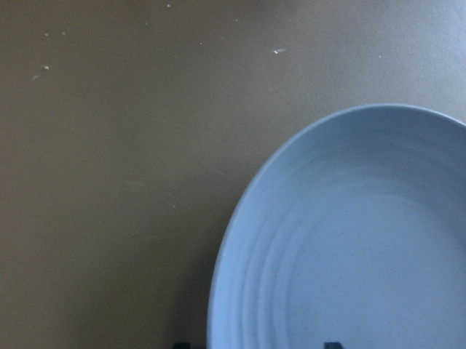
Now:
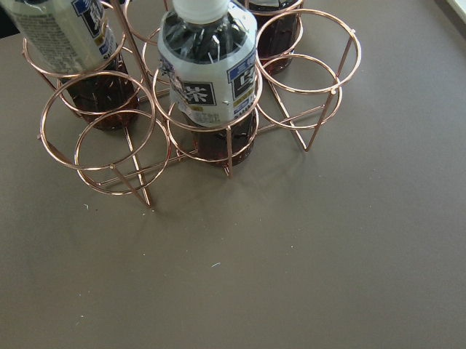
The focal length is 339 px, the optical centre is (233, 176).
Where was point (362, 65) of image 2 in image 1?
out of view
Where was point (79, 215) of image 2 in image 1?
out of view
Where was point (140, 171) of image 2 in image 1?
out of view
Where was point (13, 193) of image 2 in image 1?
out of view
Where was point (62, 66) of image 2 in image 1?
out of view
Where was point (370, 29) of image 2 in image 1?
out of view
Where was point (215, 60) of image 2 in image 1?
out of view
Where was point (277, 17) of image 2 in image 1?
out of view
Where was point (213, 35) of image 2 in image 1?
out of view
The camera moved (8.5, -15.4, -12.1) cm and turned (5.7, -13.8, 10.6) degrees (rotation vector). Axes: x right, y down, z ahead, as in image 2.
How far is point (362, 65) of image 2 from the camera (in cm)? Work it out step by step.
Same point in image 1: out of view, so can't triangulate
Depth by eye: about 41.1 cm
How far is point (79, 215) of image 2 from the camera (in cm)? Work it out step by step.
Same point in image 1: out of view, so can't triangulate
Depth by eye: about 35.0 cm
